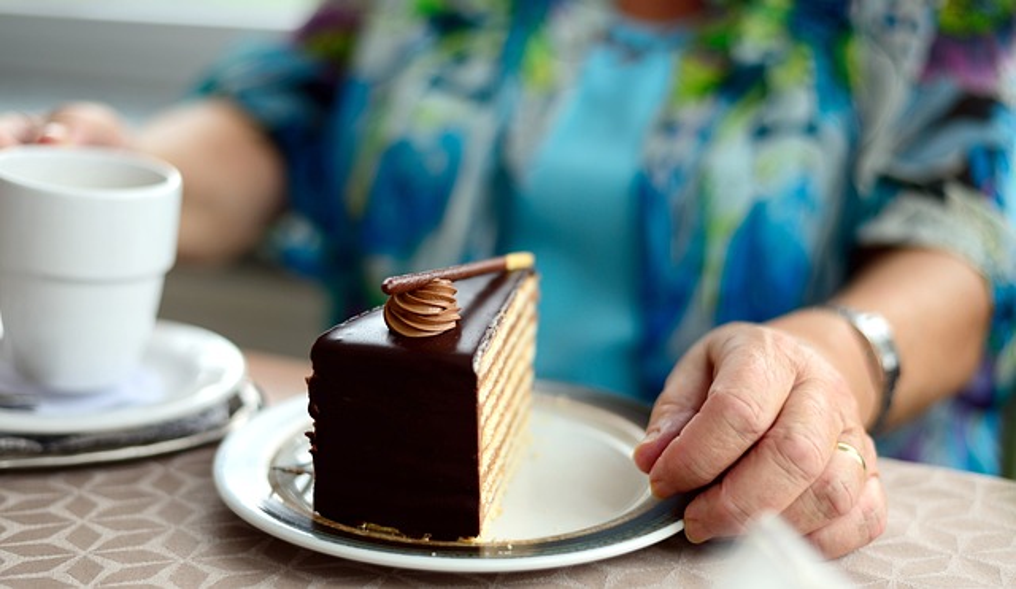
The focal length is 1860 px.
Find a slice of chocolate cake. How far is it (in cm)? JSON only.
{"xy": [423, 407], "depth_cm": 71.5}
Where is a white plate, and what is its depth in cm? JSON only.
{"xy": [534, 513], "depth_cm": 75.5}
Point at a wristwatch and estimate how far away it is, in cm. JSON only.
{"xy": [878, 353], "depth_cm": 90.4}
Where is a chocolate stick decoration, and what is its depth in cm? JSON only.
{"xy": [457, 272], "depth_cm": 78.6}
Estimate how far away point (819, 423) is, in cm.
73.5
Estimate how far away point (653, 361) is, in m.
1.104
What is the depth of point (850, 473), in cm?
73.5
